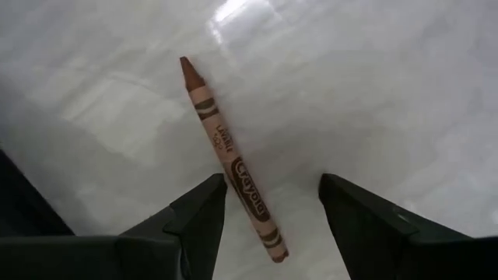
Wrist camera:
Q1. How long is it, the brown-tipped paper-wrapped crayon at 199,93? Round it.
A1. 9 centimeters

